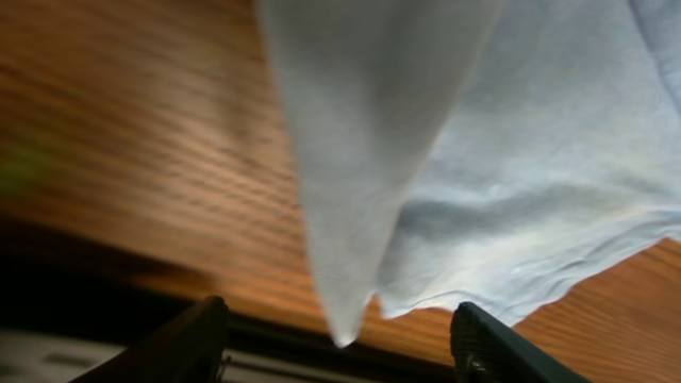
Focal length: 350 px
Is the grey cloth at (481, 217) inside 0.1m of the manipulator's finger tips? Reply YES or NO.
YES

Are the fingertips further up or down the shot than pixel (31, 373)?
up

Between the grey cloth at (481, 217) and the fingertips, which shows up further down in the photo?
the fingertips

